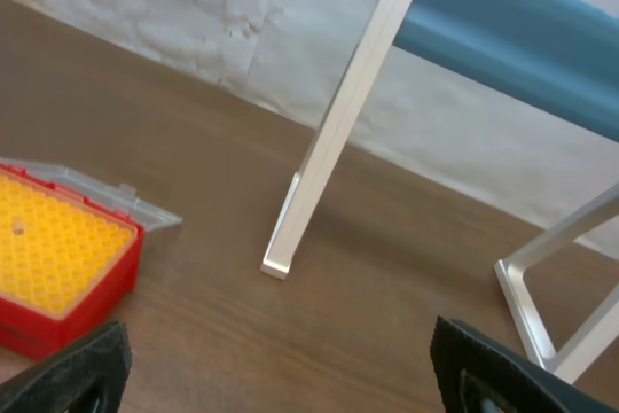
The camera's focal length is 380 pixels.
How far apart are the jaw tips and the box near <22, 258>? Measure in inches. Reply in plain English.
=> The Euclidean distance from the gripper fingertips to the box near <22, 258> is 7.6 in.
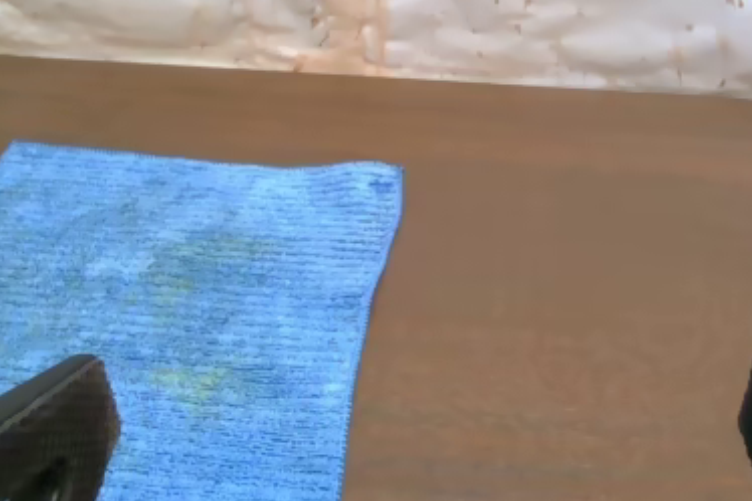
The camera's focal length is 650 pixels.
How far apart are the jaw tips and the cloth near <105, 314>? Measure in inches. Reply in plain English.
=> The Euclidean distance from the gripper fingertips to the cloth near <105, 314> is 11.6 in.
